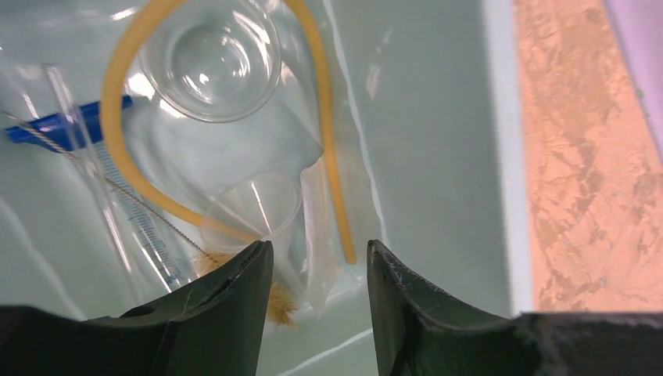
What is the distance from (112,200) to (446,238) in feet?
0.640

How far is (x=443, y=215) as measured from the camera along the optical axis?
161 mm

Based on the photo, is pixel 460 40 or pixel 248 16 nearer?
pixel 460 40

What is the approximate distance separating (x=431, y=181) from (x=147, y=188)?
0.154 m

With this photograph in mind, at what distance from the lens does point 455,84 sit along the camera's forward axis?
0.124 m

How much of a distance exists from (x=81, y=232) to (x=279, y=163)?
0.126 m

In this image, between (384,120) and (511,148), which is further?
(384,120)

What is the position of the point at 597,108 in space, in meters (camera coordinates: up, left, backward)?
(0.081, -0.257, -0.327)

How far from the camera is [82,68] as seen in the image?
0.597 ft

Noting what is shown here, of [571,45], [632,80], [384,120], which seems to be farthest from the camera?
[632,80]

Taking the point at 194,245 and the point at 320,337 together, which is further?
the point at 320,337

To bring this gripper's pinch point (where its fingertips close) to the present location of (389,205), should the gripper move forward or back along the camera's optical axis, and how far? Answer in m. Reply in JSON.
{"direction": "forward", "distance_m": 0.065}

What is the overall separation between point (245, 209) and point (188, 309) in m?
0.159

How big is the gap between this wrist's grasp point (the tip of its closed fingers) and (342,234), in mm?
115

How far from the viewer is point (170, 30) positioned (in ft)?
0.618

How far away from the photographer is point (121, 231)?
0.208m

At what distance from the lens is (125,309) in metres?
0.221

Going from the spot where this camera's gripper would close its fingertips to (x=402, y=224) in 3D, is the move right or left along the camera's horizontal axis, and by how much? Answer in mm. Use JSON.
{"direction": "right", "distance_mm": 48}

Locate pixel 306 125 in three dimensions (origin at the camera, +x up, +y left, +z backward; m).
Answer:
(0.045, 0.021, -0.232)

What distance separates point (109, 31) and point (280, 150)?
114 millimetres

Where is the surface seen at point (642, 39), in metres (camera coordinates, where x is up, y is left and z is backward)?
(0.145, -0.292, -0.318)

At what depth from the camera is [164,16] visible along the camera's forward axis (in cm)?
18.3

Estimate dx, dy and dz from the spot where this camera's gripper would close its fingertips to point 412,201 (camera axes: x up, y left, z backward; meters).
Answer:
(0.019, -0.049, -0.036)

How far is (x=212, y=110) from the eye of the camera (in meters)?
0.208

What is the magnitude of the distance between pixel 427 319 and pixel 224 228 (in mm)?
185

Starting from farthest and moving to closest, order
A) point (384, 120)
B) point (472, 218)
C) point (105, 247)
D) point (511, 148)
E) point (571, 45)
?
point (571, 45) → point (105, 247) → point (384, 120) → point (472, 218) → point (511, 148)

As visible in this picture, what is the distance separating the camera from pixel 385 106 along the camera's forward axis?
0.585ft
